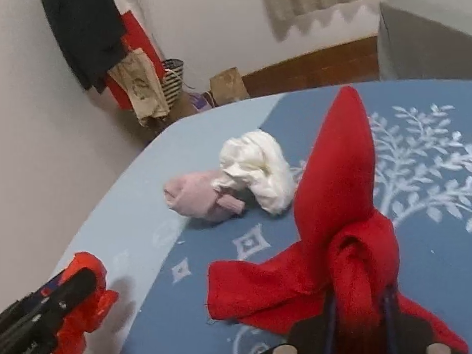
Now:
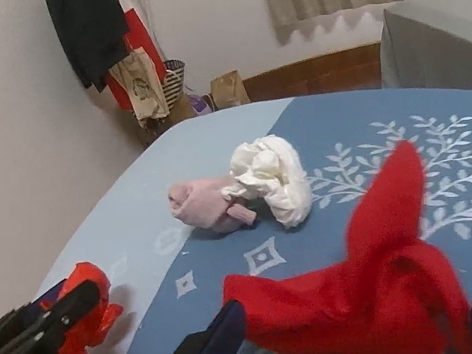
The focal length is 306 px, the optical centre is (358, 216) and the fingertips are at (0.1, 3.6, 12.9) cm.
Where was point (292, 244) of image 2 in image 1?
[276, 230]
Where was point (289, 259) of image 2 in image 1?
[273, 244]
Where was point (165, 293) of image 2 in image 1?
[161, 280]
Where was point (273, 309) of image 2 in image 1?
[251, 290]
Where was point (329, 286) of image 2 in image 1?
[294, 265]
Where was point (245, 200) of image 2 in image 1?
[233, 191]
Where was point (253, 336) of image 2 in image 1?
[236, 316]
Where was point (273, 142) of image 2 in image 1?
[257, 136]
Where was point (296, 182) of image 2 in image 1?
[278, 172]
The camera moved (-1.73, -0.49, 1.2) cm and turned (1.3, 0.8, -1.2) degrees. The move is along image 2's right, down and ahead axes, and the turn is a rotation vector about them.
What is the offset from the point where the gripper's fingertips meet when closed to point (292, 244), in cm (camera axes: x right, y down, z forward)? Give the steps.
In image 1: (276, 230)
Lens distortion: small
Corrected for the turn = (276, 230) rotated by (-1.3, -0.8, 1.2) degrees = (271, 235)
Shift in x = 271 - 292 = -21 px
Pixels from centre = 271 - 358 = -87 px
Depth = (focal length * move right - pixels from centre * move ahead) / shift = (306 * (-1.73) - (-87) * 1.2) / (-21) = (-529.38 - (-104.4)) / (-21) = -424.98 / (-21) = 20.2 cm
Right of the camera ≈ -4.5 cm
Down from the camera ≈ 1.9 cm
From the fingertips = (right, down, depth) - fingertips = (-4.5, 1.9, 20.2) - (0.1, 3.6, 12.9) = (-4.6, -1.7, 7.3) cm
If I closed now, would that point be between the fingertips? no
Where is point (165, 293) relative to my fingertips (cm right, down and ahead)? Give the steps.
In image 1: (161, 280)
Lens distortion: too large to triangulate
Depth ≈ 18.6 cm
Right of the camera ≈ -14.2 cm
Down from the camera ≈ 5.7 cm
From the fingertips = (right, down, depth) - fingertips = (-14.2, 5.7, 18.6) - (0.1, 3.6, 12.9) = (-14.3, 2.1, 5.7) cm
If I closed now, would that point be between the fingertips? no
